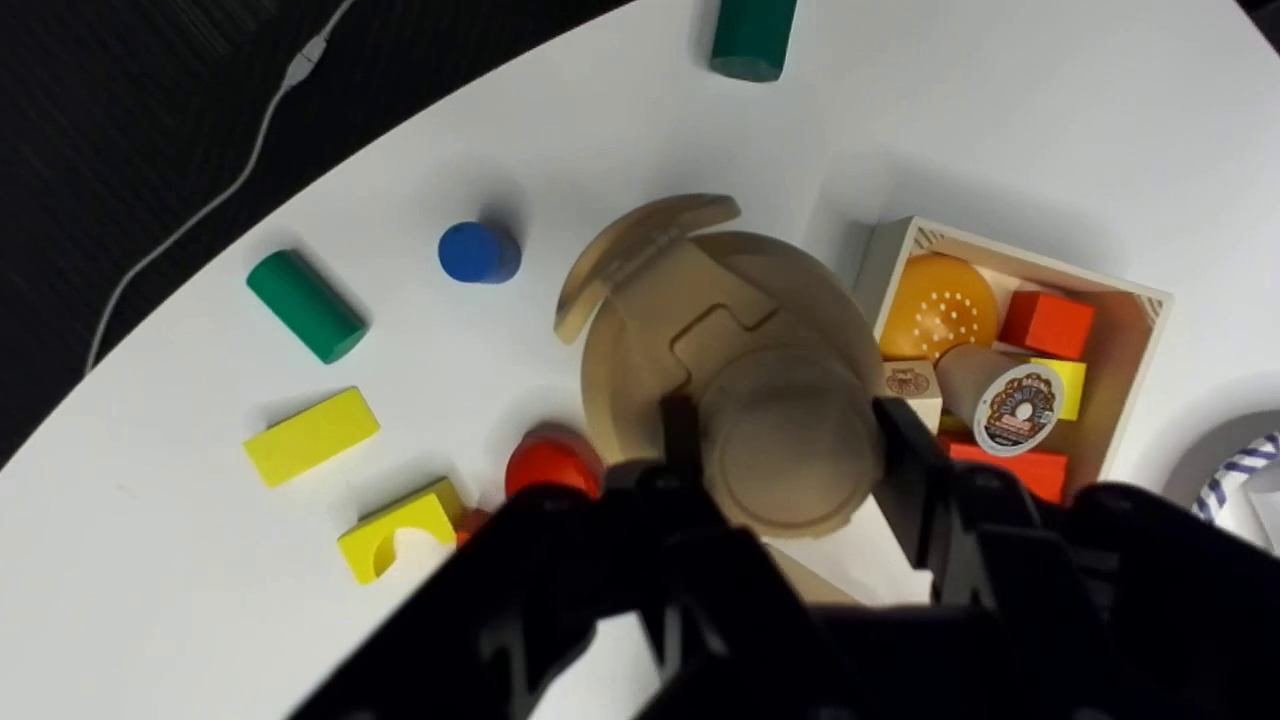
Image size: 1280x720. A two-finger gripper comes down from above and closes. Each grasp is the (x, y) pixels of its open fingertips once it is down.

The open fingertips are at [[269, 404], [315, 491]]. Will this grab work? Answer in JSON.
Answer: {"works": true}

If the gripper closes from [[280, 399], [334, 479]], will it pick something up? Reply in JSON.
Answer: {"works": true}

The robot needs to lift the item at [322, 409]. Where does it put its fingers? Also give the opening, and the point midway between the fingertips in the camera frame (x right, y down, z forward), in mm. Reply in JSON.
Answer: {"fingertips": [[285, 399], [332, 478]], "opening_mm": 52, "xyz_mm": [-190, 44, 414]}

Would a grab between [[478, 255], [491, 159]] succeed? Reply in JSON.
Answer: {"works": false, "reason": "finger_hits_object"}

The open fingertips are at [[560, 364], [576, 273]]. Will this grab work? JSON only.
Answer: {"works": false, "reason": "misses"}

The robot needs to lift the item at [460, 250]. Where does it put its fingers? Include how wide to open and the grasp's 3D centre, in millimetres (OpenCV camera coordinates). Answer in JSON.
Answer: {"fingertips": [[478, 301], [490, 207]], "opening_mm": 49, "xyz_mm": [-83, -55, 380]}

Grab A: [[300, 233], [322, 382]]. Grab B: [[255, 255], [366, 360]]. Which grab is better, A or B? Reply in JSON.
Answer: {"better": "B", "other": "slips"}

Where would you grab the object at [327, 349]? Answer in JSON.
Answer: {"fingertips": [[283, 336], [345, 275]]}

